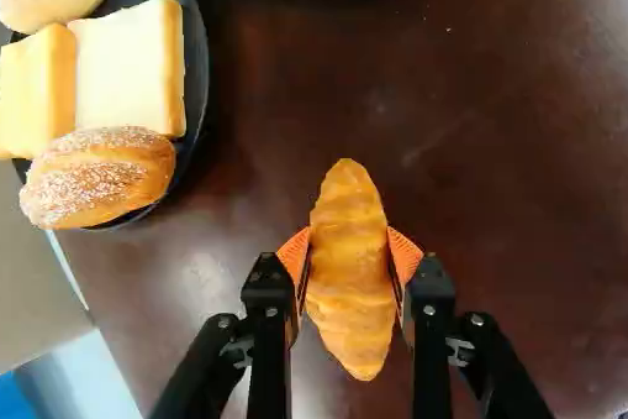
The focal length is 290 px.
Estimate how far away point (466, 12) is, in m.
0.190
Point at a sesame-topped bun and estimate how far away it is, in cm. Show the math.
Location: (96, 179)
Endpoints: (25, 183), (173, 172)
Span in the image = sqrt((173 - 25)^2 + (183 - 172)^2) = 148 px
True span: about 10.3 cm
Depth = focal length * true span / span in the image = 290 * 10.3 / 148 = 20.2 cm
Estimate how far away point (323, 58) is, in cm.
21.6
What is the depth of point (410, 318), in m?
0.132
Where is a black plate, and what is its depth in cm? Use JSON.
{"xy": [198, 72], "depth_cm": 23.5}
